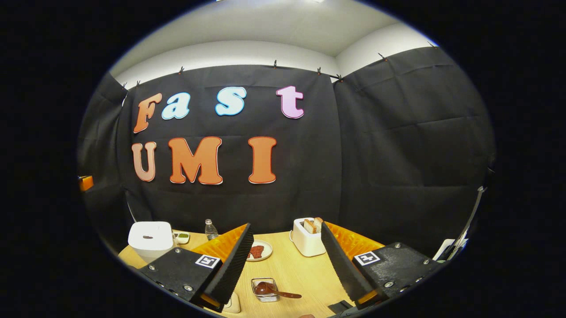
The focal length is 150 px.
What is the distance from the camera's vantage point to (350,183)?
870 millimetres

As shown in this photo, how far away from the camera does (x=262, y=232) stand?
2.706ft

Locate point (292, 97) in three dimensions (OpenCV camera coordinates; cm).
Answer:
(5.3, -48.0, 84.9)

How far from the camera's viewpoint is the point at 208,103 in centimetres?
70.2

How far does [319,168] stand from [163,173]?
1030 millimetres

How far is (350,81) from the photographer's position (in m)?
0.862

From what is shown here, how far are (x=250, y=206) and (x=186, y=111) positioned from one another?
78.0cm

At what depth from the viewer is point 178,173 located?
0.672 m

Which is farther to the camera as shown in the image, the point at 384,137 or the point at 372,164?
the point at 372,164

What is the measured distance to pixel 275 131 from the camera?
0.832 m

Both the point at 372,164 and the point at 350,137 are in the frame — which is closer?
the point at 372,164

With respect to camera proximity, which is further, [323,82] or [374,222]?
[323,82]

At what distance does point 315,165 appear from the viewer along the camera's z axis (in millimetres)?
907

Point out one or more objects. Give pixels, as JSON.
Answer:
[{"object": "wooden spoon", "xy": [265, 289]}, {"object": "wooden table", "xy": [300, 274]}]

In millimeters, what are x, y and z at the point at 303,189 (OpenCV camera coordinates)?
(123, 209, 892)

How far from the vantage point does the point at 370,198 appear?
0.705 metres

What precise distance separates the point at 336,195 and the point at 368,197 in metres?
0.273

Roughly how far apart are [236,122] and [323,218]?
94.7 cm
